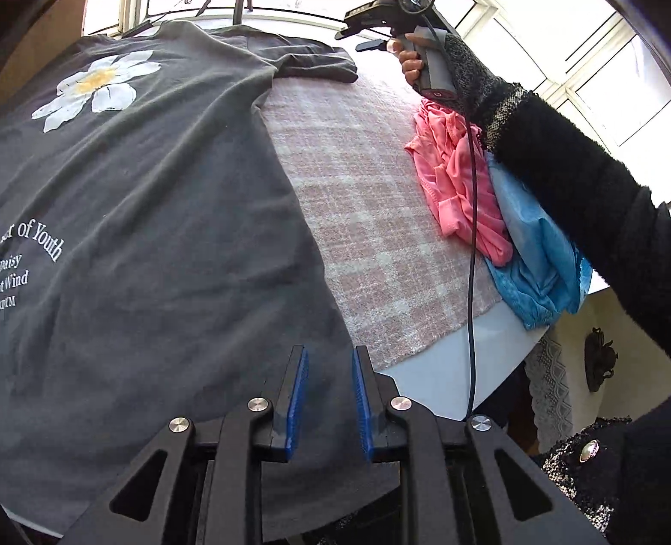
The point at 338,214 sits 20.1 cm from the camera.
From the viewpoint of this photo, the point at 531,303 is 24.1 cm away.
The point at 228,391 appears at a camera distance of 12.2 cm.
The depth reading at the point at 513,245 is 26.7 cm.
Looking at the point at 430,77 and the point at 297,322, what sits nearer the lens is the point at 297,322.
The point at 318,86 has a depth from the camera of 26.4 cm.
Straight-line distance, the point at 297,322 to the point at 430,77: 28.7 cm.
